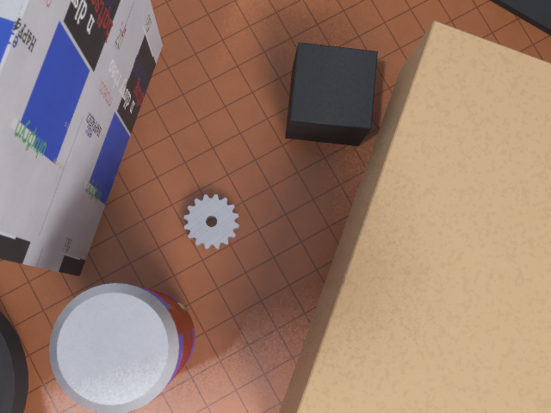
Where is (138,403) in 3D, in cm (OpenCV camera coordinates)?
(-5.6, 8.0, 30.4)

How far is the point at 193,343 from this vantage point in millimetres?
418

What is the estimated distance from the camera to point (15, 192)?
0.283m

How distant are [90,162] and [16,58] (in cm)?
13.9

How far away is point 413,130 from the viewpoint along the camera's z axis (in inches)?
14.87

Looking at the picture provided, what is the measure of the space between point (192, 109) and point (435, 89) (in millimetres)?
152

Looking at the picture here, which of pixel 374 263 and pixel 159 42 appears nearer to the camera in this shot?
pixel 374 263

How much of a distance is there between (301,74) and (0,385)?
23.3cm

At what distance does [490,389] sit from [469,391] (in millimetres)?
10

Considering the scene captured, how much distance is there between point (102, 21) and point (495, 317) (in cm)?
23.0

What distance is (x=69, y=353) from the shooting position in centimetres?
30.4

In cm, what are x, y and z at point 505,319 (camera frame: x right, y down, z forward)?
(11.2, 5.5, 36.7)

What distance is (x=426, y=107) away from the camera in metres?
0.380

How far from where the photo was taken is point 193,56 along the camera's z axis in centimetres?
46.2

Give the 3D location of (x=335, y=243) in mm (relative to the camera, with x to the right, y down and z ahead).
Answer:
(36, 22, 451)

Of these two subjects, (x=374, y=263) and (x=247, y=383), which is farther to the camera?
(x=247, y=383)

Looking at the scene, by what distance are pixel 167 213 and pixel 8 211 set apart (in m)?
0.170

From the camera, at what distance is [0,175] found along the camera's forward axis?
263 mm

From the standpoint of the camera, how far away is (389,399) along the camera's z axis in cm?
35.9

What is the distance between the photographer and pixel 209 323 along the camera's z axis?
1.445 ft
